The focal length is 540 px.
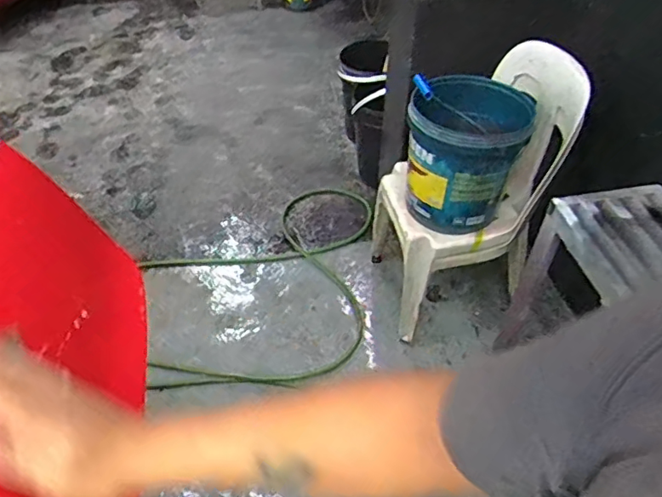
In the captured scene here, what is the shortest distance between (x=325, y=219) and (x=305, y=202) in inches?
6.11

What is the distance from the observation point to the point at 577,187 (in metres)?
1.492

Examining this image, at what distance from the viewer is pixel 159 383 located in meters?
1.628

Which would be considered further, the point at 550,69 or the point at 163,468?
the point at 550,69

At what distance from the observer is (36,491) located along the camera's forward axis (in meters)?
0.386

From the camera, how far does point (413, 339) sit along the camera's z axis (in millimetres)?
1790

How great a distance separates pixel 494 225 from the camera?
4.908 feet

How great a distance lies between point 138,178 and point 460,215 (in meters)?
1.542

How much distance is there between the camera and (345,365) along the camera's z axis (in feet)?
5.752

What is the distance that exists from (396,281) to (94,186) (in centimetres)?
140.2

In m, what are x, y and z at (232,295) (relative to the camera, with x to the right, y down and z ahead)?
(-0.353, 0.169, 1.949)

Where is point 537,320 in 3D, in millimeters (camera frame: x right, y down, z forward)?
(738, 257, 1944)

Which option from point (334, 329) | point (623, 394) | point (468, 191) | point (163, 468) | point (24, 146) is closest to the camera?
point (623, 394)

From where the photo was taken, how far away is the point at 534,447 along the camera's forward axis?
0.302 metres

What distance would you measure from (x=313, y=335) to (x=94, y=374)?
4.081 feet

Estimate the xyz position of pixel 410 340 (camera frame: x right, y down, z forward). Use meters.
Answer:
(0.262, 0.304, 1.787)

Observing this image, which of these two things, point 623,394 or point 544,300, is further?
point 544,300

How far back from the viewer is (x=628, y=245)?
3.710 feet

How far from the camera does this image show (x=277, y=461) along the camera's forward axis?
0.415m

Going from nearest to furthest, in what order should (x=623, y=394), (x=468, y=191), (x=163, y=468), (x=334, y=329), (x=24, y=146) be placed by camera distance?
1. (x=623, y=394)
2. (x=163, y=468)
3. (x=468, y=191)
4. (x=334, y=329)
5. (x=24, y=146)

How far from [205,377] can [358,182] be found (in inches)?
44.78

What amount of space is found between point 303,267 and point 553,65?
1.046m

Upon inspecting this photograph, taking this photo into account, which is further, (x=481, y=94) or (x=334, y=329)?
(x=334, y=329)
